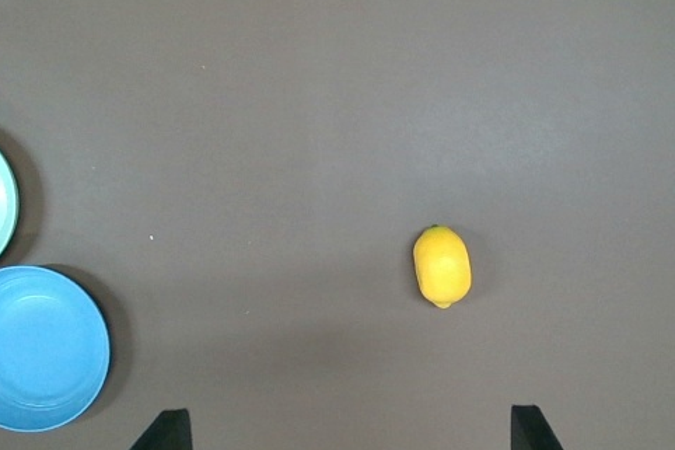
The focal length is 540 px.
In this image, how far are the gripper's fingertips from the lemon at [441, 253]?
43.0 centimetres
